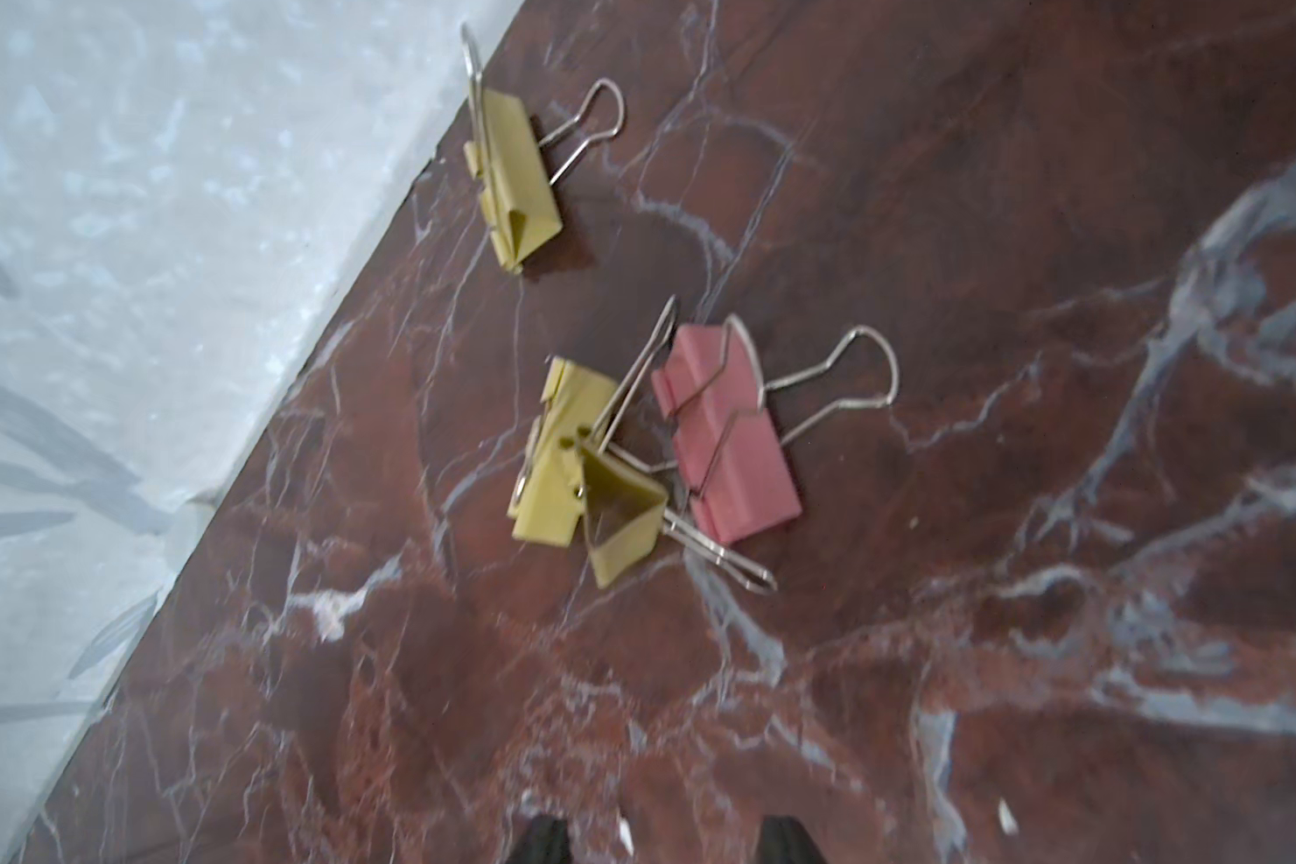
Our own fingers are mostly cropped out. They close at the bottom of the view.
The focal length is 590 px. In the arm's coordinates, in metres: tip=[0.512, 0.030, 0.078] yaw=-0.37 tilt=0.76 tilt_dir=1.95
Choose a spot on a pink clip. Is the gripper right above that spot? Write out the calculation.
Pink clip: pixel (711, 387)
Spot straight below the gripper: (803, 731)
Error right in the picture: about -0.015 m
Error up in the picture: about 0.081 m
Picture right, in the arm's axes = (cos(yaw), sin(yaw)) = (cos(-0.37), sin(-0.37)) = (0.932, -0.362)
Picture up, in the arm's axes = (-sin(yaw), cos(yaw)) = (0.362, 0.932)
Move = error right * picture right + error up * picture up = -0.015 * (0.932, -0.362) + 0.081 * (0.362, 0.932) = (0.015, 0.081) m
New position = tip + move = (0.512, 0.030) + (0.015, 0.081) = (0.527, 0.111) m
Length of the move = sqrt(0.015^2 + 0.081^2) = 0.082 m
Lined up (within 0.02 m)? 0.082 >= 0.02, so no
